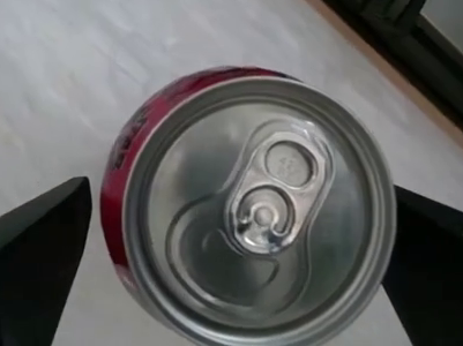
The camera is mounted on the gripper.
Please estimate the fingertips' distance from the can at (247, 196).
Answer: 35 mm
